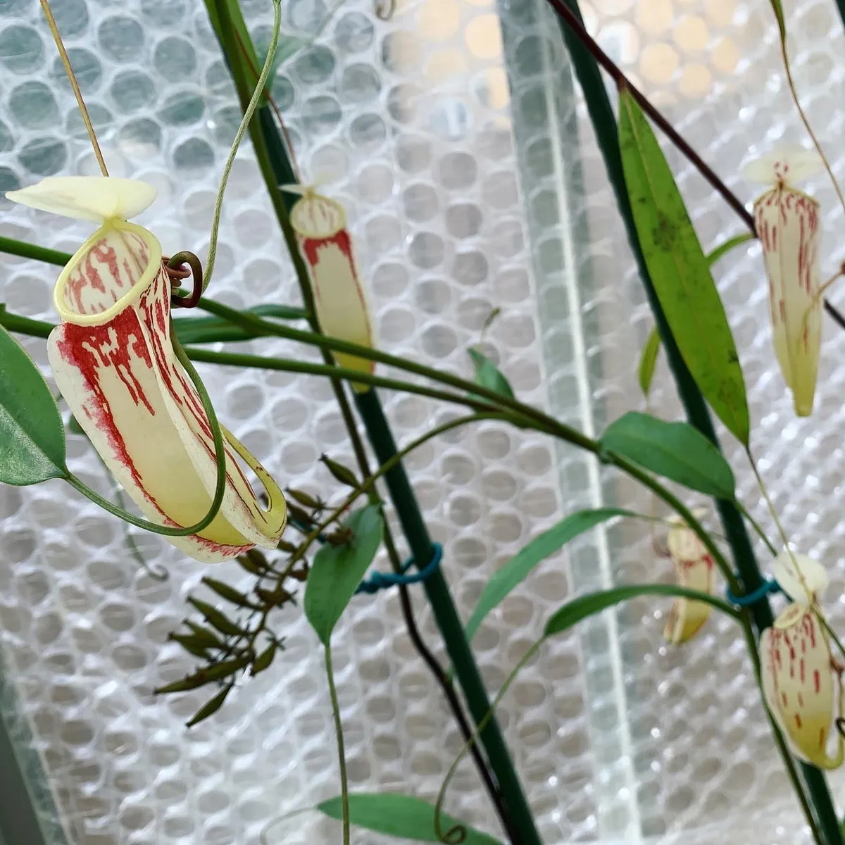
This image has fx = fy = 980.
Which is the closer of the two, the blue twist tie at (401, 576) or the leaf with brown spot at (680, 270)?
the leaf with brown spot
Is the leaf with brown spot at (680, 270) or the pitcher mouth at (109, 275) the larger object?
the leaf with brown spot
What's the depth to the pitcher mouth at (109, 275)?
23.6 centimeters
